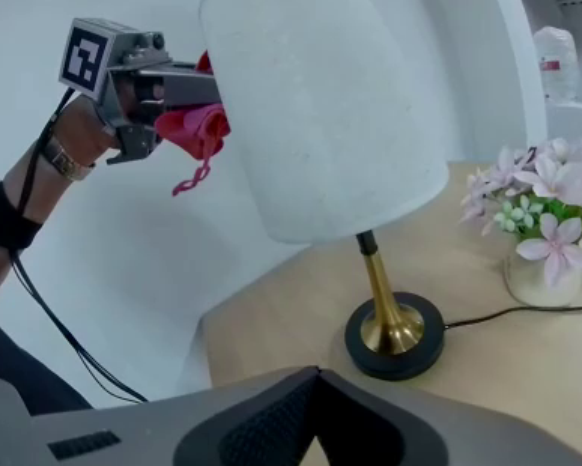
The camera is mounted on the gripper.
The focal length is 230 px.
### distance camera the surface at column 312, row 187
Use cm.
12.5 cm

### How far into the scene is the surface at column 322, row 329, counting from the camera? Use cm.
33.8 cm

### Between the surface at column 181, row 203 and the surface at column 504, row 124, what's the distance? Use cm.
127.0 cm

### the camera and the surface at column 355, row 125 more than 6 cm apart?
yes

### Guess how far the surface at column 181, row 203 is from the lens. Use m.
0.495 m

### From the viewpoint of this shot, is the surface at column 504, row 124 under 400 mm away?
no

